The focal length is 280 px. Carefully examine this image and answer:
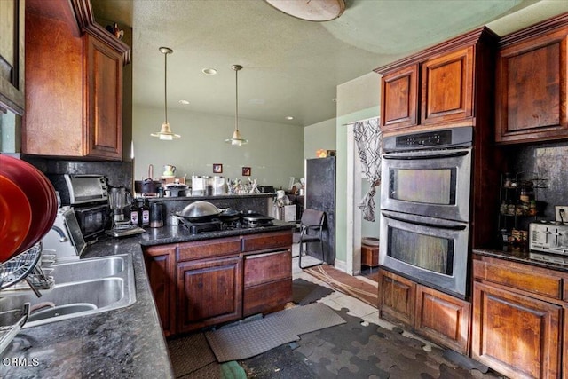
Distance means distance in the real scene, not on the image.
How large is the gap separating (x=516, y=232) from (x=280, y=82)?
3.25 m

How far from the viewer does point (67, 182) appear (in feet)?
6.22

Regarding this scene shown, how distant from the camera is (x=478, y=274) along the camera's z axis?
6.37 ft

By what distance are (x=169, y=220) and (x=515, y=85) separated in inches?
120

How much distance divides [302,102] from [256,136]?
1.99 m

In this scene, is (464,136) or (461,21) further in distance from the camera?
(461,21)

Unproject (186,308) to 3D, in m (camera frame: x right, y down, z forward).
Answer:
(-0.78, 0.95, 2.22)

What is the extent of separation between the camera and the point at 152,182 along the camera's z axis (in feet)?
9.25

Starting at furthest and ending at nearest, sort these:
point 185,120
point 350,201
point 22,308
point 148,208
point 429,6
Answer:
1. point 185,120
2. point 350,201
3. point 148,208
4. point 429,6
5. point 22,308

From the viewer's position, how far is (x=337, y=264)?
4.11 m

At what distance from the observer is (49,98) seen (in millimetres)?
1660

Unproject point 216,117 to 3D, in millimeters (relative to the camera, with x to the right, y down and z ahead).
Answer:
(-1529, -1619, 6246)

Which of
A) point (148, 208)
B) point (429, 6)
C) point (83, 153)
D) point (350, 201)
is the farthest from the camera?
point (350, 201)

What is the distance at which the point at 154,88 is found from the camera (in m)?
4.36

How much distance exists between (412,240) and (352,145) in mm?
1845

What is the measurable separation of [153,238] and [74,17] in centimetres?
146

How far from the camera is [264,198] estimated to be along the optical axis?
10.5ft

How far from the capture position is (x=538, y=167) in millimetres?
2100

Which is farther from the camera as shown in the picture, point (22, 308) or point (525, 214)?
point (525, 214)

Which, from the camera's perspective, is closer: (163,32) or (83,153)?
(83,153)

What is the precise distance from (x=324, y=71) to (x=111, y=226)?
296 cm

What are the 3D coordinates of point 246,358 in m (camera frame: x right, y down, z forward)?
(-0.28, 1.25, 2.05)

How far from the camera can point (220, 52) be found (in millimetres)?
3070
